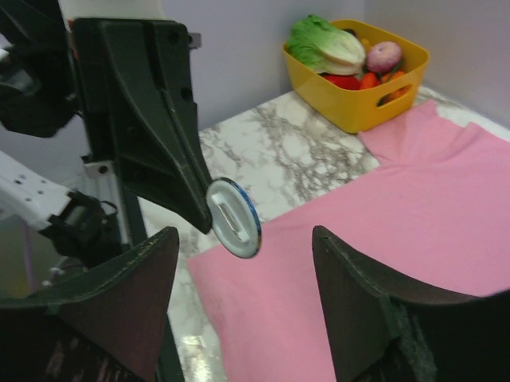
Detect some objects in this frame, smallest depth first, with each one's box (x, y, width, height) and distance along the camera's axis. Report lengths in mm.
pink cloth: [189, 101, 321, 281]; 508 mm
yellow plastic basket: [283, 20, 147, 114]; 613 mm
purple onion: [367, 41, 35, 32]; 655 mm
orange carrot: [359, 72, 20, 18]; 673 mm
green lettuce: [287, 14, 79, 62]; 674 mm

